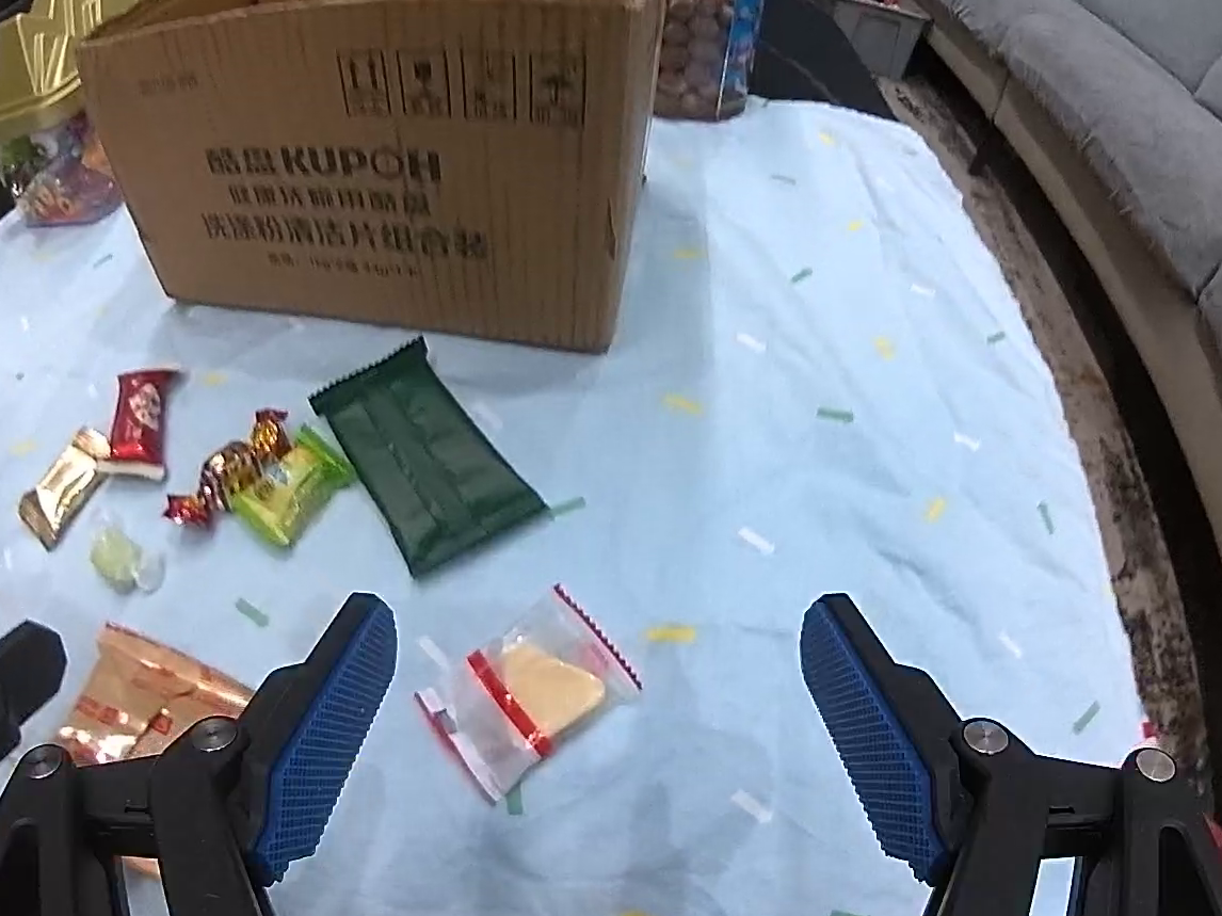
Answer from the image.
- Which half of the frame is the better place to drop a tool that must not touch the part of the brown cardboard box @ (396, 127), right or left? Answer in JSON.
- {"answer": "right"}
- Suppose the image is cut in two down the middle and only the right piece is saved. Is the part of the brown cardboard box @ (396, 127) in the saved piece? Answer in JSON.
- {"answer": "no"}
